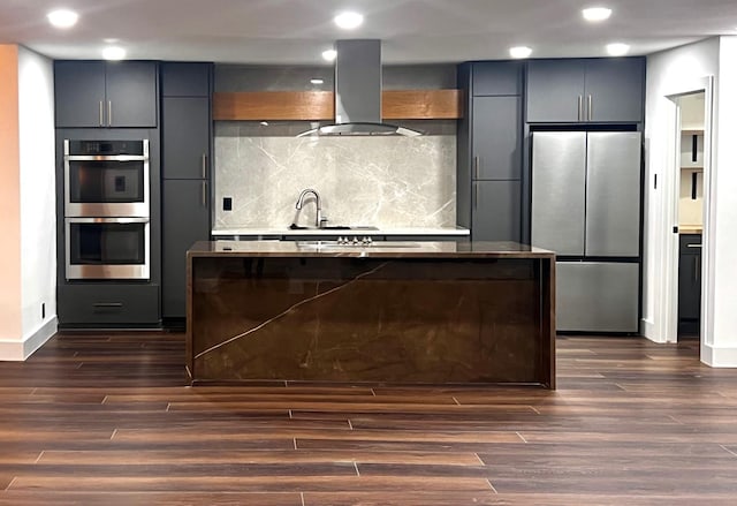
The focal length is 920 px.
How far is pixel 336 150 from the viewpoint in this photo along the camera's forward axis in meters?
7.74

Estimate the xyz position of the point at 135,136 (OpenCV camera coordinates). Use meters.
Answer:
(-1.80, -0.90, 7.08)

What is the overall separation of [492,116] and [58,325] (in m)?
3.75

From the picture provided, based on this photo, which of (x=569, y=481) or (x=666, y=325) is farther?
(x=666, y=325)

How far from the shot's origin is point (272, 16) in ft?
17.3

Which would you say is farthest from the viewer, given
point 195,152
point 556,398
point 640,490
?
point 195,152

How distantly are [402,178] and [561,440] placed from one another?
3.99 metres

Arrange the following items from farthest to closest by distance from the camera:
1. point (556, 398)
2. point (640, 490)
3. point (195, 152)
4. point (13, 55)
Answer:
point (195, 152) → point (13, 55) → point (556, 398) → point (640, 490)

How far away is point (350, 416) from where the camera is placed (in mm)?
4480

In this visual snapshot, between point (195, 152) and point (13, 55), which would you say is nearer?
point (13, 55)

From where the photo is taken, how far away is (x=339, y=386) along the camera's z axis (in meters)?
5.18

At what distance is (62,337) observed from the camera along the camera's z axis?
684cm

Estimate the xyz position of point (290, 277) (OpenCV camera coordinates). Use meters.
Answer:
(-0.44, 0.14, 5.23)

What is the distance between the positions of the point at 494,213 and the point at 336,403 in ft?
9.61

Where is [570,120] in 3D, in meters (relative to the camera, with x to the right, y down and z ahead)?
(1.56, -1.02, 7.08)

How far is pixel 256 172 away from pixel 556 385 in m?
3.50

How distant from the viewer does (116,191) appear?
7.08 metres

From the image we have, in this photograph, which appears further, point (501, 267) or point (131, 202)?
point (131, 202)

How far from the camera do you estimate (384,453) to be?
3.85m

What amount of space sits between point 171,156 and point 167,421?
3.23m

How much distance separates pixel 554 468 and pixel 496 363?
1.61 meters

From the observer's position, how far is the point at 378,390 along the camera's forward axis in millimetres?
5094

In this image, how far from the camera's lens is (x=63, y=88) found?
7.03m
